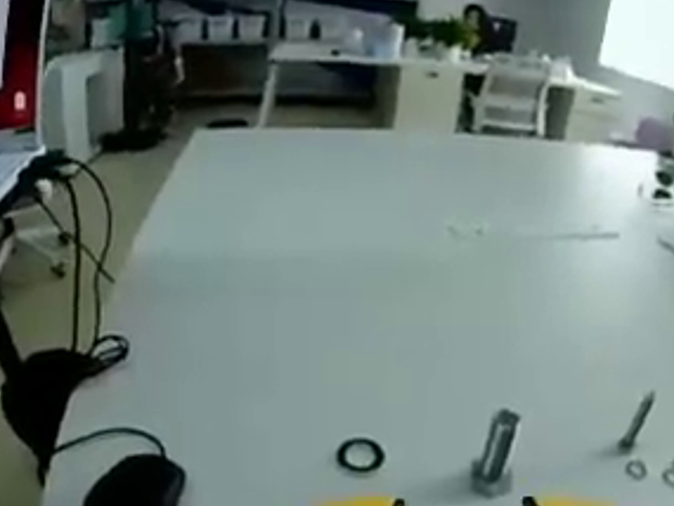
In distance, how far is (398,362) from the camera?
45.6 centimetres

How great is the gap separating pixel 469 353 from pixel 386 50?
3212mm

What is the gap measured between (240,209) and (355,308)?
31.3cm

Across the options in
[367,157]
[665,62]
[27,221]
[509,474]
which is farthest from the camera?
[665,62]

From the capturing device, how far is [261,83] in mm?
5420

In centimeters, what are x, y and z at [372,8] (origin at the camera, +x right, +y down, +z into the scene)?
(28.1, -278.7, 523.5)

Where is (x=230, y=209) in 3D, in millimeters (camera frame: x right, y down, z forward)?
(-166, -67, 761)

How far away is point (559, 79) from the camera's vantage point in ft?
10.242

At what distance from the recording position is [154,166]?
3458mm

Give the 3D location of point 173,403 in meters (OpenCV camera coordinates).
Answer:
(-0.145, 0.124, 0.401)

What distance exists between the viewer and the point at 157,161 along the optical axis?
3.565m

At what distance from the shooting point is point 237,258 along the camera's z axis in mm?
626

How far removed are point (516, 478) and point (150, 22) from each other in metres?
4.321

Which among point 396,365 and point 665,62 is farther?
point 665,62

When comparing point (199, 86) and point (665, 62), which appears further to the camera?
point (199, 86)

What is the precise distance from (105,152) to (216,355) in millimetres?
3933

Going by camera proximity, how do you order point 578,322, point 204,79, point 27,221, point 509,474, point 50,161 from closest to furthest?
point 509,474
point 50,161
point 578,322
point 27,221
point 204,79

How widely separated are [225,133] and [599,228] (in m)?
0.846

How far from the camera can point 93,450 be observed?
1.133 ft

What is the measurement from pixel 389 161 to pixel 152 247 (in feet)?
1.732

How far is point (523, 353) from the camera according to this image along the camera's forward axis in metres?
0.466

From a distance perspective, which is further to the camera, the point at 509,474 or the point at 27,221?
the point at 27,221

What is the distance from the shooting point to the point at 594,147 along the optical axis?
1285 mm
